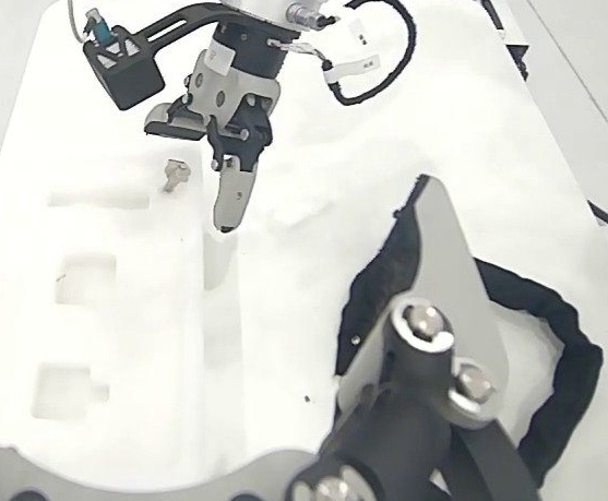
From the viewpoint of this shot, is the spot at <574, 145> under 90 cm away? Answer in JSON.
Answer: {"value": false}
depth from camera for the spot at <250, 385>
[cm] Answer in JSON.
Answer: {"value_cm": 44.5}
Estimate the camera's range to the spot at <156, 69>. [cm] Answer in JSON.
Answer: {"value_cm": 30.4}
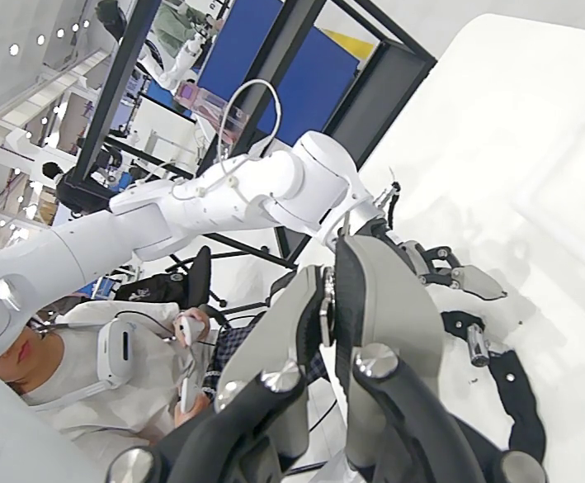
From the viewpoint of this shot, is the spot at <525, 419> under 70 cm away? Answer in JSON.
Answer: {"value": true}
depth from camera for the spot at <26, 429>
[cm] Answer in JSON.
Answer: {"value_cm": 37.1}
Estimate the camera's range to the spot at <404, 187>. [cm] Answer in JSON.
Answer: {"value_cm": 64.9}
